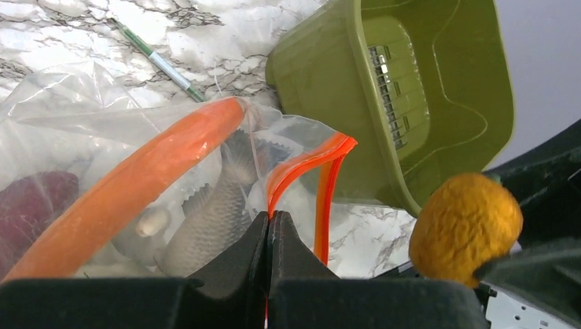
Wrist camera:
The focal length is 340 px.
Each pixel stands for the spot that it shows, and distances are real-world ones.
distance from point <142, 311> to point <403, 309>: 2.5 cm
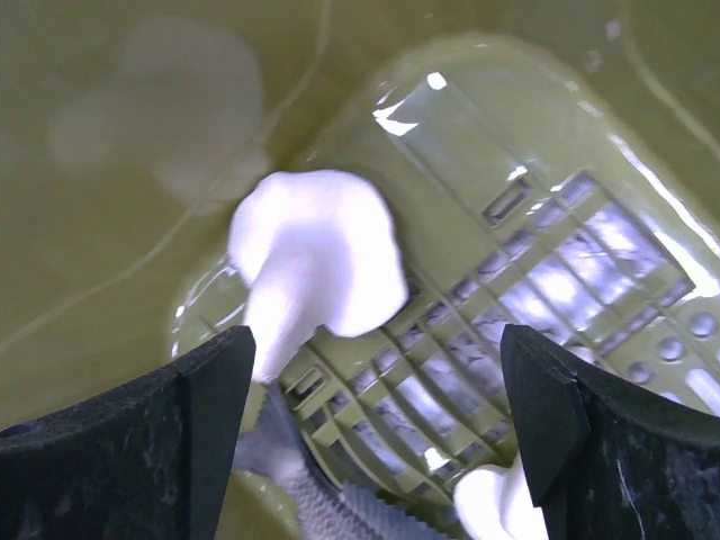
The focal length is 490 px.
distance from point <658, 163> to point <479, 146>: 7.1 cm
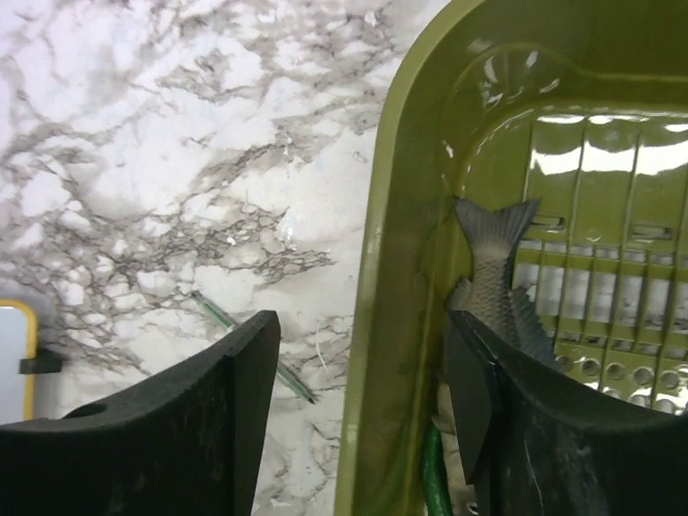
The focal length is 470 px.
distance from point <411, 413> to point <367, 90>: 23.4 cm
